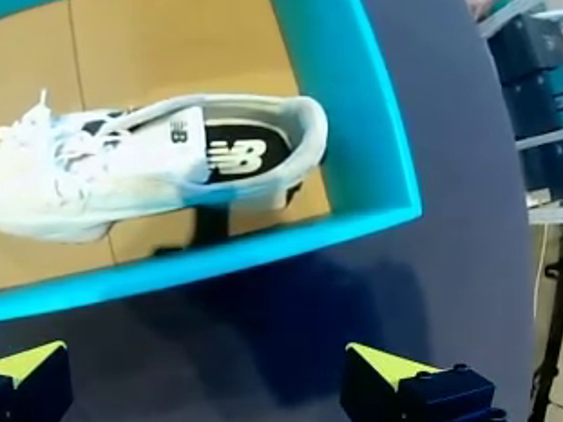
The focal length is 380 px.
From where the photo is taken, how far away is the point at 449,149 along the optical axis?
429mm

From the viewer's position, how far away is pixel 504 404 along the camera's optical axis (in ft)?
1.49

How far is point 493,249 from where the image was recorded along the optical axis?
17.51 inches

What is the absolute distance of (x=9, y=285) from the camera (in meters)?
0.28

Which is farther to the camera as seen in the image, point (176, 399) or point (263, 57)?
point (263, 57)

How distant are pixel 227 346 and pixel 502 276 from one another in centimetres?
36.9

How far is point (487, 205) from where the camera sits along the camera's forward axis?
44.4 cm

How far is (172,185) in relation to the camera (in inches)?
9.06

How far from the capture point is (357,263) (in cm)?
38.5

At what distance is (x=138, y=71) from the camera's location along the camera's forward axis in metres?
0.33

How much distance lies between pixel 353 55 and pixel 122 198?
19.5 cm

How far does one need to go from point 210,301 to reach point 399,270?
20.3 centimetres

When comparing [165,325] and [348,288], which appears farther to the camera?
[348,288]

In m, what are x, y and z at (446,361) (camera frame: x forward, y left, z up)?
(0.418, -0.212, -0.181)

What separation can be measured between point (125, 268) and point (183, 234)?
0.08 m

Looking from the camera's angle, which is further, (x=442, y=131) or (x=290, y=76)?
(x=442, y=131)

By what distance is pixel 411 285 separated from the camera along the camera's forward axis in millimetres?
404

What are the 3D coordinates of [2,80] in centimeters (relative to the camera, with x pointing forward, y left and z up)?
(28.6, 26.8, 13.3)

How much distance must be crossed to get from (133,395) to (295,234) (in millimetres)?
235

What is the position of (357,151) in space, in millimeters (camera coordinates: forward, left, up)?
(299, -62, 47)

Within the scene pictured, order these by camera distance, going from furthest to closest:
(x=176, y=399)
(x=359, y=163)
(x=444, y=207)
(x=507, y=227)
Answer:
(x=507, y=227) → (x=444, y=207) → (x=176, y=399) → (x=359, y=163)

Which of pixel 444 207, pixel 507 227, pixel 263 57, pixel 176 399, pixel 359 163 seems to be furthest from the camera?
pixel 507 227

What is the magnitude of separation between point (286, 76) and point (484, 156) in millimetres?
279
